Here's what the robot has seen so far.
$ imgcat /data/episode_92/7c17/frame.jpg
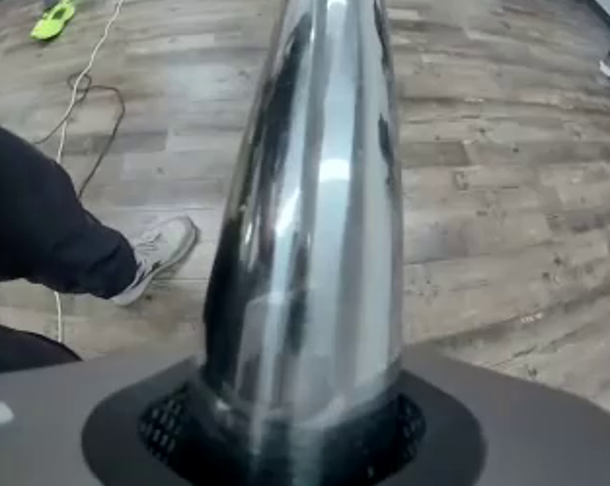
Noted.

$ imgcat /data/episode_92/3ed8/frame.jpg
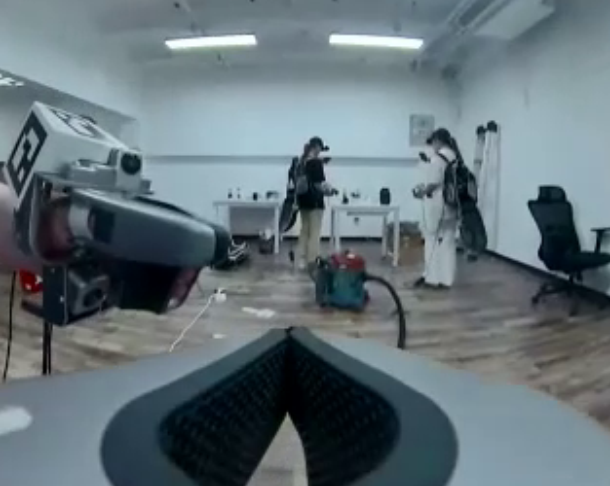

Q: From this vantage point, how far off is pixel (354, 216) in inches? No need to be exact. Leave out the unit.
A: 204
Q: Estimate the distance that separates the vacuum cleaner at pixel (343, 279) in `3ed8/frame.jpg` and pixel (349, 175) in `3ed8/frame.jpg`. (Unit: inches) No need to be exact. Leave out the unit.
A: 111
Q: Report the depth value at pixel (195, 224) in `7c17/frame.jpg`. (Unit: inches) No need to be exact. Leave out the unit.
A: 31
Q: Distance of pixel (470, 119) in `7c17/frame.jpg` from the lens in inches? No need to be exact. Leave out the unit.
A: 37
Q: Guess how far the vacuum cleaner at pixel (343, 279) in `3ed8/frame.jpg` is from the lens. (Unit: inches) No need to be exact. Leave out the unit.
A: 96
